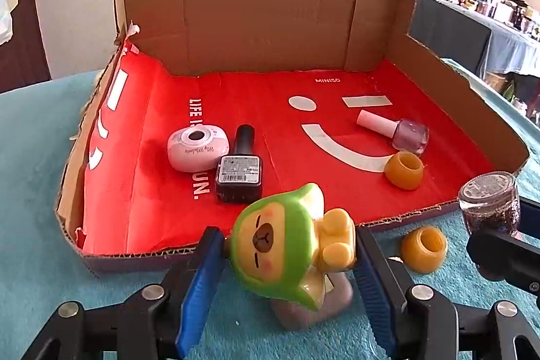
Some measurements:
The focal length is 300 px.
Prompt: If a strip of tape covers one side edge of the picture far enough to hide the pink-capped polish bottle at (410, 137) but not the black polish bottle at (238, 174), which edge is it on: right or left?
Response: right

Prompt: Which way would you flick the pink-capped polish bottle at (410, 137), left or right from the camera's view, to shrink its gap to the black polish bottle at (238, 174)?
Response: left

